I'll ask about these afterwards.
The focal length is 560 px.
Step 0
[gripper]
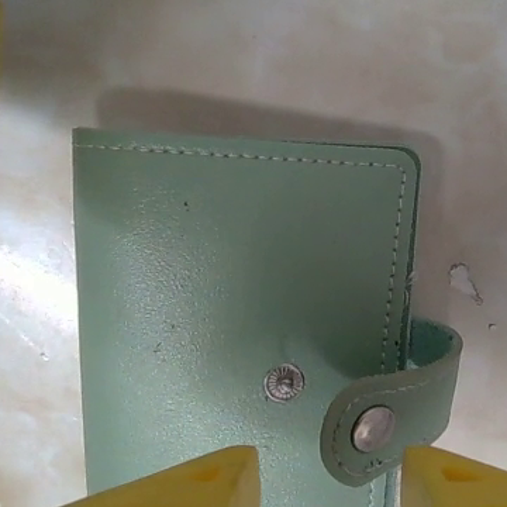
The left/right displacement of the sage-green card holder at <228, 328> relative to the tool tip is 2 centimeters to the left.
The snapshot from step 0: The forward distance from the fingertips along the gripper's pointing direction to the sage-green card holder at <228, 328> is 4 centimeters.
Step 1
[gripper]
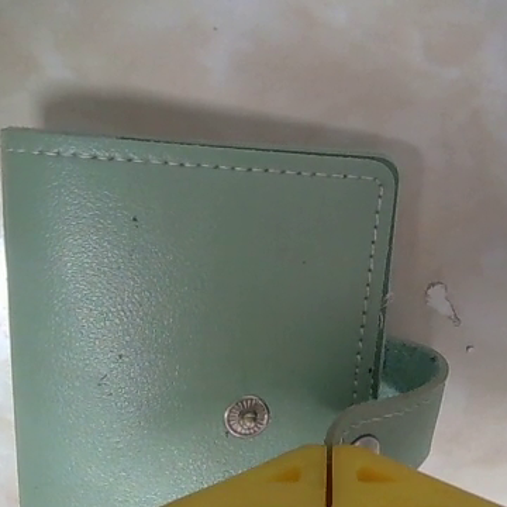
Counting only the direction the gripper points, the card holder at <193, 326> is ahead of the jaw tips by 2 centimeters.
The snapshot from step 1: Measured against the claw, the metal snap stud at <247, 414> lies left.
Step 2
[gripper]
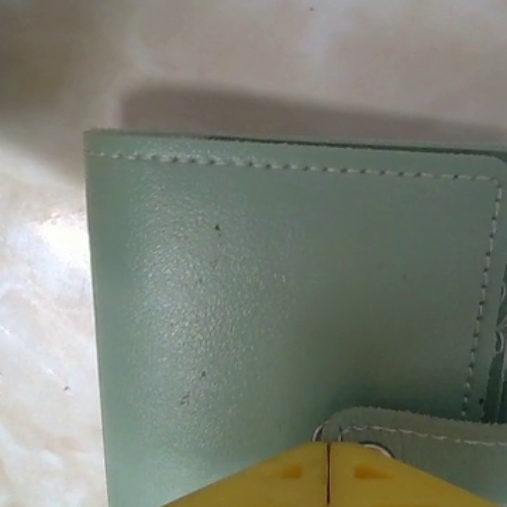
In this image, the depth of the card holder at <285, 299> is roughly 10 centimeters.
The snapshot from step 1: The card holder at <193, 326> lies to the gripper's left.
